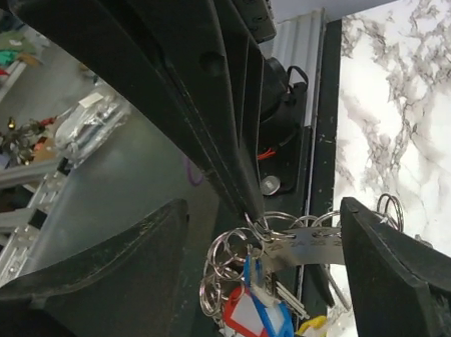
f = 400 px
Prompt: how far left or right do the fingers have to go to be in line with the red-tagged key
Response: Left by 1.3 centimetres.

